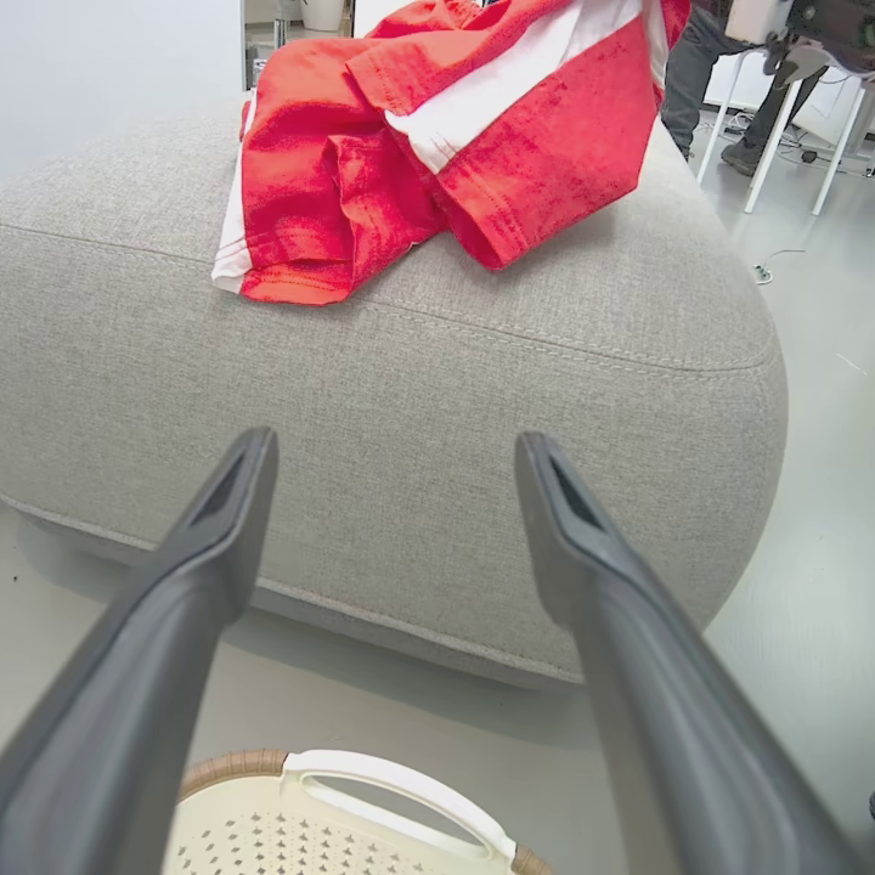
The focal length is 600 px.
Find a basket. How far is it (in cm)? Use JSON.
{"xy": [265, 822], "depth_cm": 31.3}
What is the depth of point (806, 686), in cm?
51.9
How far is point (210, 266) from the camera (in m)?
0.334
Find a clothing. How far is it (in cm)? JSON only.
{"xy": [459, 123], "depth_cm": 29.9}
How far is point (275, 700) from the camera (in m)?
0.470
